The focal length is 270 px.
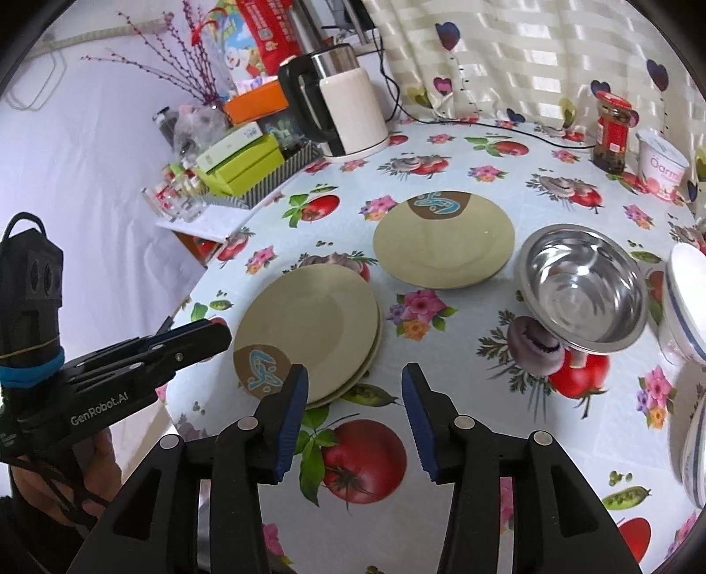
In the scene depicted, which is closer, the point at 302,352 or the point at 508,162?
the point at 302,352

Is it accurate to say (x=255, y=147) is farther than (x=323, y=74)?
Yes

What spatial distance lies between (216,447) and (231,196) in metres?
0.583

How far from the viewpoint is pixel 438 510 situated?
0.136 m

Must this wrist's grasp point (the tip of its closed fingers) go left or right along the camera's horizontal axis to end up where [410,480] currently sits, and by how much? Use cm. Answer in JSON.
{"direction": "right", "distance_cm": 4.0}

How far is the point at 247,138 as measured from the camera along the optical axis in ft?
1.498

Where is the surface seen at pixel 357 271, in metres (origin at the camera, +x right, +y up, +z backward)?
(0.005, 0.031, -0.293)

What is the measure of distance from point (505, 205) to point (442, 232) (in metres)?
0.097

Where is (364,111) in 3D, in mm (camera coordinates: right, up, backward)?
(22, 347, -412)

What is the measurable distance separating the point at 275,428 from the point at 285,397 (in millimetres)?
17

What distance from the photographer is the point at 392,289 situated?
262 millimetres

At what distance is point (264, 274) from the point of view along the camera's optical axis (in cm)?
34.9

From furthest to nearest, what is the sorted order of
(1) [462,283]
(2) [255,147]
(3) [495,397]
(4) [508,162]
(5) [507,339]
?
(2) [255,147] → (4) [508,162] → (1) [462,283] → (5) [507,339] → (3) [495,397]

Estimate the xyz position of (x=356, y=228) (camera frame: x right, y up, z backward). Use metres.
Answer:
(0.006, 0.093, -0.340)

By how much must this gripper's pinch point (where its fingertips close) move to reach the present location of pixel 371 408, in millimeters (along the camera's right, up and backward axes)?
(14, -47, -71)

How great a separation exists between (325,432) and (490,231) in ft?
0.803

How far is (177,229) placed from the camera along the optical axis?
0.677 meters

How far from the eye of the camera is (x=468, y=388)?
7.17 inches

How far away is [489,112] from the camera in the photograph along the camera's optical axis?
42.6cm

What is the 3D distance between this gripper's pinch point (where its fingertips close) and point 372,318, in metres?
0.102

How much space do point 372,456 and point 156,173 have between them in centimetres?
117.8

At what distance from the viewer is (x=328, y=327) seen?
25.2 cm

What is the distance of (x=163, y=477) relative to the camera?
48mm

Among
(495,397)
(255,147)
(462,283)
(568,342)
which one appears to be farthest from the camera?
(255,147)

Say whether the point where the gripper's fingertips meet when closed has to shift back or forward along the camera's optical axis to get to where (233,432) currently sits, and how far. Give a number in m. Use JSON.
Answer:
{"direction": "back", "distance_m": 0.059}

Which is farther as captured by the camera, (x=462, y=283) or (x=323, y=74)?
(x=323, y=74)

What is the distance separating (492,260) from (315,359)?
185 millimetres
